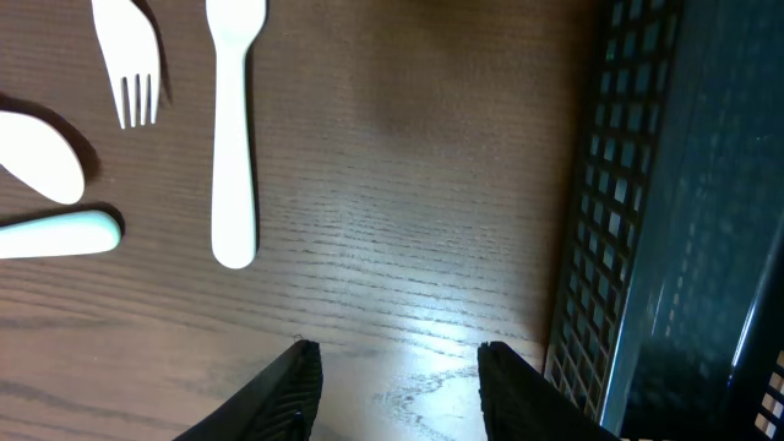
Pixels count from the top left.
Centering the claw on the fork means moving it 5 inches to the left and 3 inches up.
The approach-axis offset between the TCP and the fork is 5 inches.
